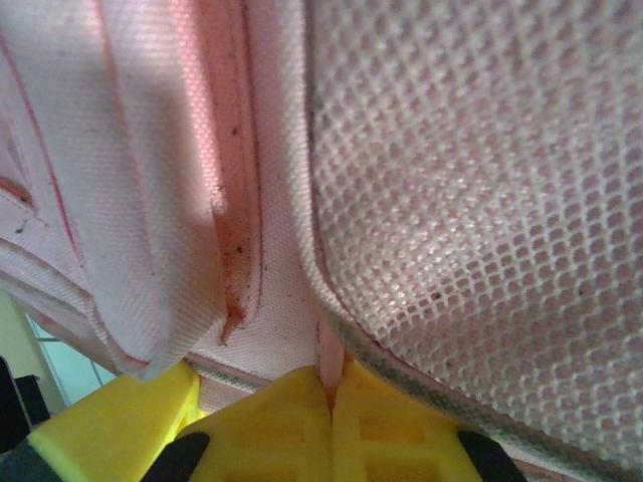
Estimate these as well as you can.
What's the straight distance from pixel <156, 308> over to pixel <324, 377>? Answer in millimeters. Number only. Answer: 36
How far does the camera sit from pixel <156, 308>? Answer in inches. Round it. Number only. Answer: 3
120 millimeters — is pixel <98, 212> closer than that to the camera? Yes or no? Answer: Yes
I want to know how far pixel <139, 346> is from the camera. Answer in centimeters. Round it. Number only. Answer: 8
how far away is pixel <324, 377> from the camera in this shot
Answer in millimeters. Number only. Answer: 83
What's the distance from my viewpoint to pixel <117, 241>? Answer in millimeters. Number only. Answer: 71
